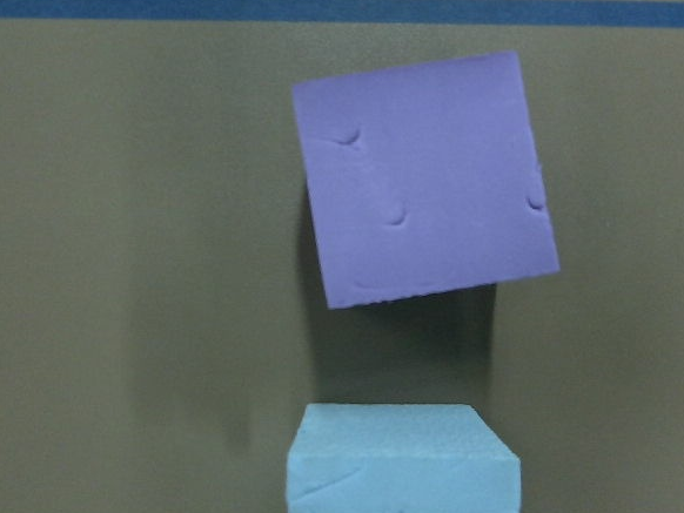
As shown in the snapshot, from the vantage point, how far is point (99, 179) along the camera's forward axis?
0.670ft

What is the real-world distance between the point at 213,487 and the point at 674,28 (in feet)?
0.799

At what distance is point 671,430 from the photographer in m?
0.197

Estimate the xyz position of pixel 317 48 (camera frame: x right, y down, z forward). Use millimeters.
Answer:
(-9, -79, 204)

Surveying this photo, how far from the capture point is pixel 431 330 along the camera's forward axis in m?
0.200

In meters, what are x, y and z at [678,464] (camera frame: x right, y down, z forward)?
(0.124, 0.076, 0.196)

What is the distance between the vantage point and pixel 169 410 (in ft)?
0.658

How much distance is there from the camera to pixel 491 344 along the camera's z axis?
0.199 metres

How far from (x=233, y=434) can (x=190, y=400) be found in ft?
0.065

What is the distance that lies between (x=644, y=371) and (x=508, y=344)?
0.168ft

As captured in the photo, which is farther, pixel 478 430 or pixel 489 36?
pixel 489 36

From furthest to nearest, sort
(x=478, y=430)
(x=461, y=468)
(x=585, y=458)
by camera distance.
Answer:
(x=585, y=458) > (x=478, y=430) > (x=461, y=468)

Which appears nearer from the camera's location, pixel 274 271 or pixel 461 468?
pixel 461 468

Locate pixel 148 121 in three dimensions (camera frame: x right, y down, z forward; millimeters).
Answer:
(-72, -51, 204)

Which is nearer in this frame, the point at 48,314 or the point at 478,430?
the point at 478,430

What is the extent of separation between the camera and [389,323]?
200mm

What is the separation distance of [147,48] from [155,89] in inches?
0.64

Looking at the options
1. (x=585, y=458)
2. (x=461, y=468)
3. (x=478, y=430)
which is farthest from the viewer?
(x=585, y=458)

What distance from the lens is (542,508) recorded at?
0.197 metres

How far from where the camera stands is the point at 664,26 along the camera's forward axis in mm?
202

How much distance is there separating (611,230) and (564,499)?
101 mm

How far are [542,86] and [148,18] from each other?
0.495ft

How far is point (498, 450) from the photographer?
5.75 inches
